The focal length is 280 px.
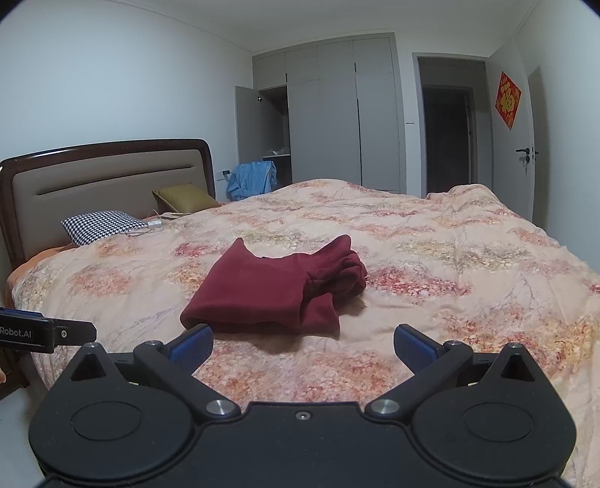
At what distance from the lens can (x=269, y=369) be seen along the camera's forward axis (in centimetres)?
29.1

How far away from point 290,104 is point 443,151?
2422 mm

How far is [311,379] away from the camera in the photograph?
0.270m

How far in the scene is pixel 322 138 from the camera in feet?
9.632

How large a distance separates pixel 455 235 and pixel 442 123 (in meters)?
3.885

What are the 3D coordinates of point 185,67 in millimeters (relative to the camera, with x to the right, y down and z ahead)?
(-1145, -1835, 2061)

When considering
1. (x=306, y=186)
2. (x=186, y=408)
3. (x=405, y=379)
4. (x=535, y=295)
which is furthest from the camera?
(x=306, y=186)

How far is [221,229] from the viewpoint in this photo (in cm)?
98.7

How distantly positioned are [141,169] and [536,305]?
214.5cm

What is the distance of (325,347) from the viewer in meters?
0.333

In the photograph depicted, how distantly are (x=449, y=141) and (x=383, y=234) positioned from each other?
3.877 m

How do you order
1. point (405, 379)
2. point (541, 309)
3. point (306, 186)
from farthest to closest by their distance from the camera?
point (306, 186)
point (541, 309)
point (405, 379)

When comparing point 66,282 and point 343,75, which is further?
point 343,75

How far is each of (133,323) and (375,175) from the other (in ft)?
9.417

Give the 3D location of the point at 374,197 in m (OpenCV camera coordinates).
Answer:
(0.403, -0.349, 1.548)

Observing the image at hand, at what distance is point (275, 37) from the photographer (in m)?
2.672

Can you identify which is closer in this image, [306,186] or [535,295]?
[535,295]

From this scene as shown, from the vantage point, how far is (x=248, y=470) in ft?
0.127

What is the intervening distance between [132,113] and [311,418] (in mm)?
2452

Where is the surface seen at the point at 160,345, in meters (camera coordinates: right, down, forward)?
(-0.053, 0.032, 0.090)

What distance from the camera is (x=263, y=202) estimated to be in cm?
156.4

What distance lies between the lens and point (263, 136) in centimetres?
333.8

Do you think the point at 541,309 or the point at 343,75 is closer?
the point at 541,309
